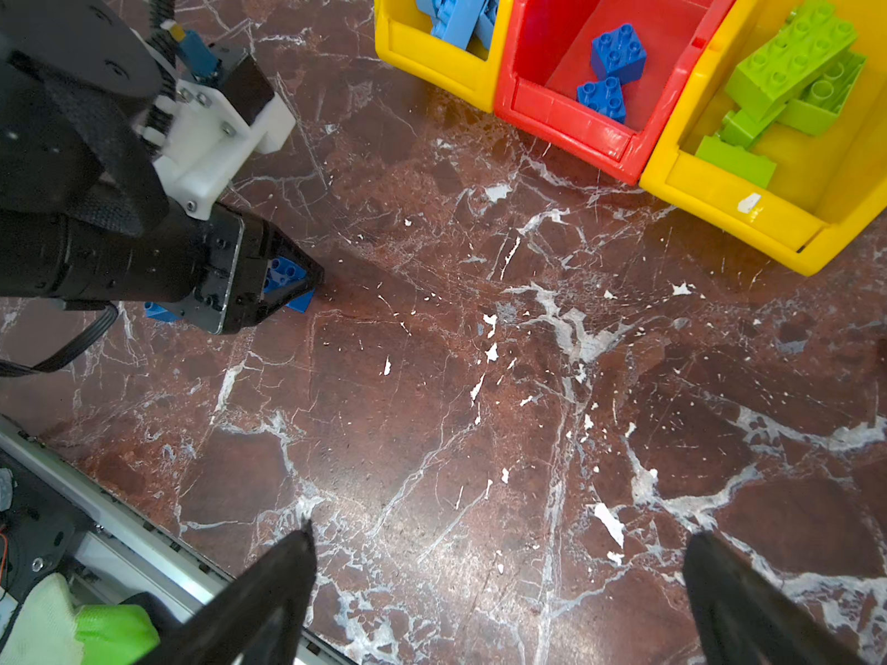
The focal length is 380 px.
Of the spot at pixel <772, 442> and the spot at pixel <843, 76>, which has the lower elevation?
The spot at pixel <772, 442>
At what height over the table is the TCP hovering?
~173 mm
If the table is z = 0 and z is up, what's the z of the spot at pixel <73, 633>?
~27 mm
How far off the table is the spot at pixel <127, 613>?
~18 mm
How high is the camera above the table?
~274 mm
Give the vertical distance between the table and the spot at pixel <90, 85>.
~194 mm
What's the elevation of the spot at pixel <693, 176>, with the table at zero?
~42 mm
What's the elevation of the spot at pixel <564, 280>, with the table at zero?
~0 mm
